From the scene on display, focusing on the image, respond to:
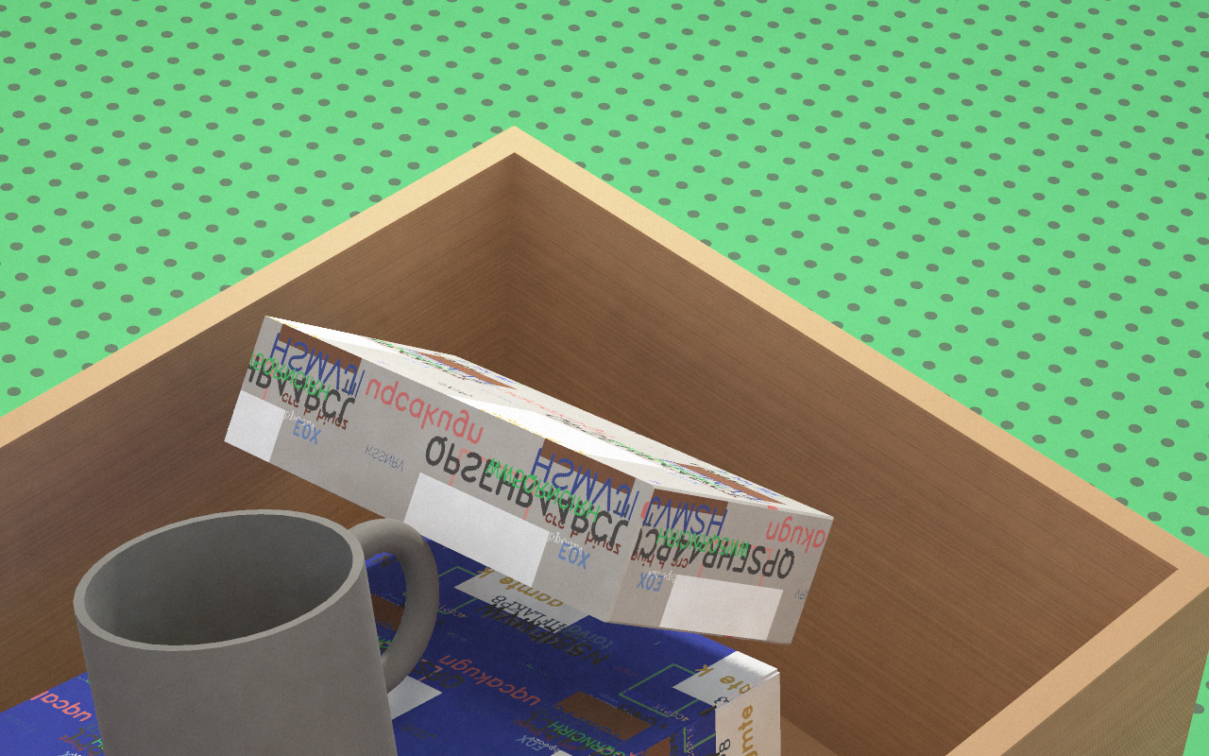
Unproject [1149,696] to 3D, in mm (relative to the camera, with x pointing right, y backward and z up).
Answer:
(164, -1043, -96)

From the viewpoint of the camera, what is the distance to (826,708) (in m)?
1.195

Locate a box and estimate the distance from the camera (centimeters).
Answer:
[530,484], 99.3 centimeters

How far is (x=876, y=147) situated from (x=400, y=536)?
1.718ft

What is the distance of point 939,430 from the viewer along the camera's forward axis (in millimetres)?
1088

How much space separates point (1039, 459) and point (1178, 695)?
0.273 feet

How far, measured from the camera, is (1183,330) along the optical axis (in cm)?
139.8

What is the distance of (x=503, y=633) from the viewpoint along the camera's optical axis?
3.583 ft

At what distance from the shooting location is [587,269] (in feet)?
3.865

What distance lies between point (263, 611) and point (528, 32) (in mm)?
566

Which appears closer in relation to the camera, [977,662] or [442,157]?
[977,662]

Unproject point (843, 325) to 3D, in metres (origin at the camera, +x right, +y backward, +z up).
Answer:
(0.096, -1.387, 0.021)

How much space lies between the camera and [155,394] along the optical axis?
3.586 feet

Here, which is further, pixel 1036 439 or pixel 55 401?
pixel 1036 439

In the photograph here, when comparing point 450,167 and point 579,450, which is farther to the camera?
point 450,167

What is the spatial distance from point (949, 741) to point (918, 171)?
0.376 m

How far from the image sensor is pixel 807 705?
3.944 feet

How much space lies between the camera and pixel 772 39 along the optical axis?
5.039 ft
